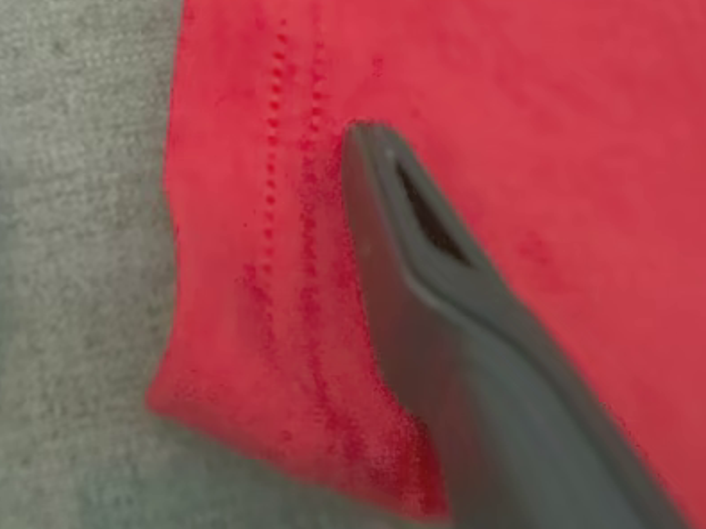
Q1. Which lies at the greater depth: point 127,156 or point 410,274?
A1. point 127,156

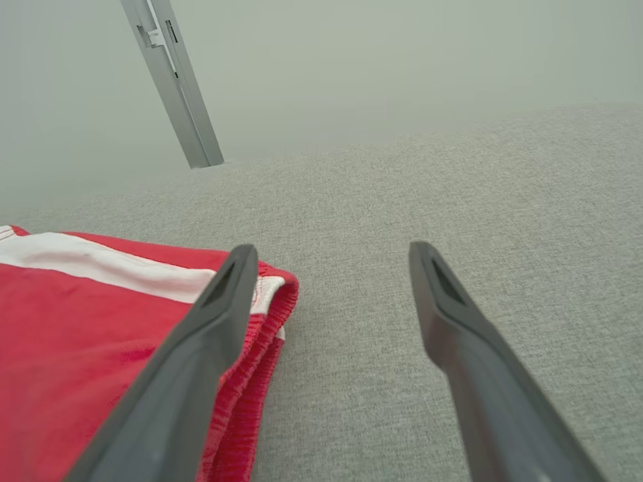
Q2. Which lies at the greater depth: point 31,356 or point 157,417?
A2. point 31,356

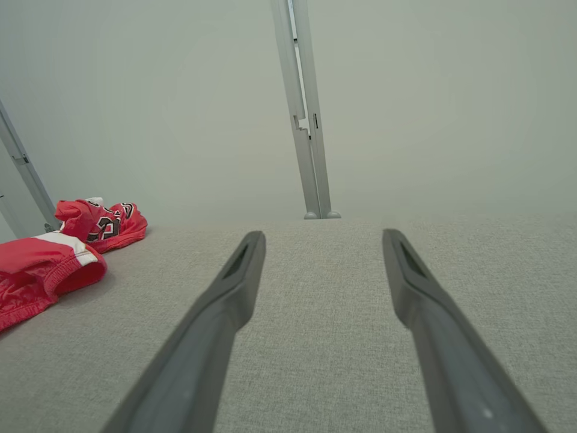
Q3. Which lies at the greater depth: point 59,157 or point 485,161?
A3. point 59,157

